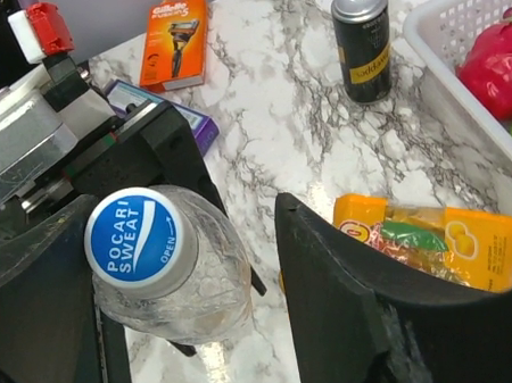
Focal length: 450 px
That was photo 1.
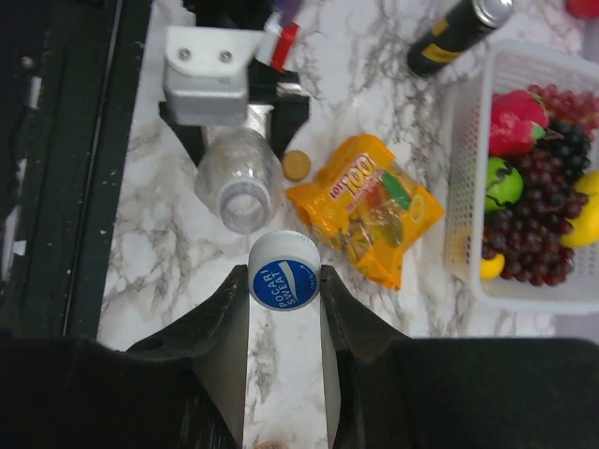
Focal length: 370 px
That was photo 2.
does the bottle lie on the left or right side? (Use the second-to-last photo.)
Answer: left
